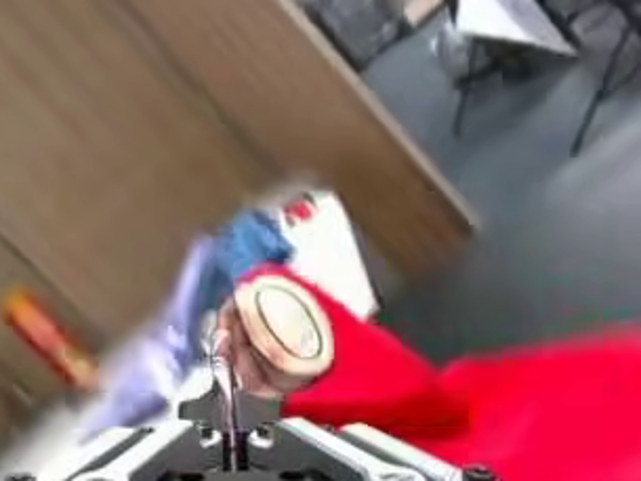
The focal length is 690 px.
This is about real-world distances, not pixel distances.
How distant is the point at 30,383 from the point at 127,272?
570mm

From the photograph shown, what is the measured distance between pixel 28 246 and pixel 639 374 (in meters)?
1.233

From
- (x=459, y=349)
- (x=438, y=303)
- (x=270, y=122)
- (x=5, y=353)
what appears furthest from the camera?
(x=5, y=353)

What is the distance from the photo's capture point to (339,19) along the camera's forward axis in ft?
20.501

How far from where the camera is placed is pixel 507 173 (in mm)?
2730

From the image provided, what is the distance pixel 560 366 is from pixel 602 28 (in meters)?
3.079

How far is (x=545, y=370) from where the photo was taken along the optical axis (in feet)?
1.312

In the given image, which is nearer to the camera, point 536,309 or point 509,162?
point 536,309

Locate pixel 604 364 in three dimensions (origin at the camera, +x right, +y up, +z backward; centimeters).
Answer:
(14.4, -6.4, -38.5)

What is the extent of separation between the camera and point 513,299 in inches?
20.24

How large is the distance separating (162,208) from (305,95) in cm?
46.8

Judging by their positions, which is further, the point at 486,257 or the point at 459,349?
the point at 486,257

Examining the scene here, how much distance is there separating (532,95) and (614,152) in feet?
8.809

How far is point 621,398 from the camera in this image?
0.358 m

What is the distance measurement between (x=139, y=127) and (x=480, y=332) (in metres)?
1.015

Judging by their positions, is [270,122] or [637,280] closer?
[637,280]

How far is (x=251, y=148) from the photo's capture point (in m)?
1.412

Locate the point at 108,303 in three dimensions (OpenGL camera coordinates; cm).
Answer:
(-44.9, -13.4, -141.0)

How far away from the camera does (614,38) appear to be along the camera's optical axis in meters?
2.980

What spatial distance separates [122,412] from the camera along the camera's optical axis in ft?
2.854

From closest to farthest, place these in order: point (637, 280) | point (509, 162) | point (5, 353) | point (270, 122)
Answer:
point (637, 280) → point (270, 122) → point (5, 353) → point (509, 162)

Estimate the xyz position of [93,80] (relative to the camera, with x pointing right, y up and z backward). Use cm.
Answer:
(-44.9, 31.6, -131.5)

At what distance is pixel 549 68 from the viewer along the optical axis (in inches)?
126.57
